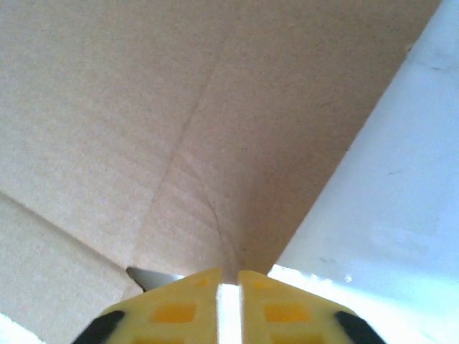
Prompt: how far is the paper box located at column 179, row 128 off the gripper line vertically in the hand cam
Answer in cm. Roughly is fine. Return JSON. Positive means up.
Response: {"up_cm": 4}

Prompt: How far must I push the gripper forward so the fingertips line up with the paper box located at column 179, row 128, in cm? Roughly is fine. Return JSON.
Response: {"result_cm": 3}

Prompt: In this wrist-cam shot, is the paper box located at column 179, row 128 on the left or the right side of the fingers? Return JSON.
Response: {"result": "left"}

